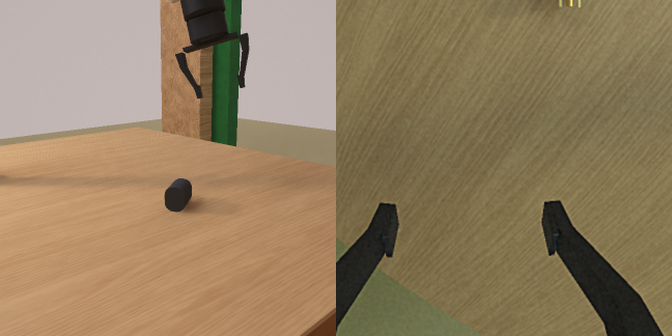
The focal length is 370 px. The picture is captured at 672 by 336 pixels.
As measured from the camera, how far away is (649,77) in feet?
0.866

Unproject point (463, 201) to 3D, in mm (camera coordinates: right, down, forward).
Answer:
(-37, 31, 340)

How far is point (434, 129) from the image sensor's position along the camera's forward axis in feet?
1.024

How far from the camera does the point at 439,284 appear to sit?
0.396 meters

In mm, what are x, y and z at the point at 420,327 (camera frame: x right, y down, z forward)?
(-343, 700, 1508)

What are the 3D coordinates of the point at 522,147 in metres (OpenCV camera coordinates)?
(0.015, -0.016, 0.307)

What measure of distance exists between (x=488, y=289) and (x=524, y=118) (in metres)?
0.194

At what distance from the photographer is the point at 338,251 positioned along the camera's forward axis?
1389mm

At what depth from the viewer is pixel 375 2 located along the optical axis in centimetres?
26.9

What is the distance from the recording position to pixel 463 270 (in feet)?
1.247

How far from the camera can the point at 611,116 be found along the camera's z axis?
0.927ft

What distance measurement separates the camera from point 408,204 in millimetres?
353

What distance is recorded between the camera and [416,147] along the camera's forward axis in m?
0.323
